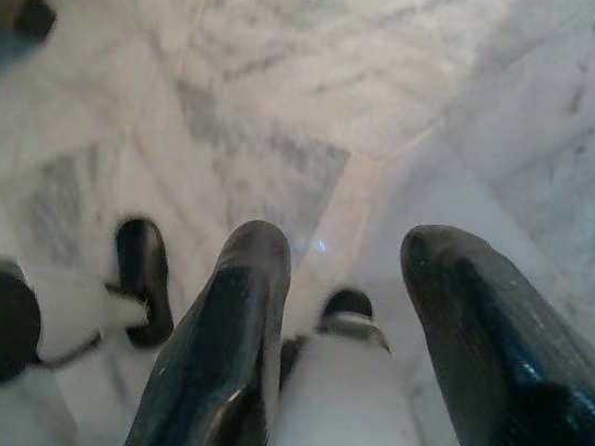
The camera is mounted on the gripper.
Work out how far the spot at pixel (88, 401) is from the camera's viewpoint. Use centimeters. Round it. -> 67 centimeters
I want to know how far the spot at pixel (88, 401) is from the spot at pixel (445, 57). Use centimeters. Round it. -> 72 centimeters
Estimate how far from the lens the spot at pixel (449, 88) is. Use centimeters. Round it. -> 60 centimeters
camera to the spot at pixel (445, 57) distance pls
Use centimeters. Round it. -> 59 centimeters
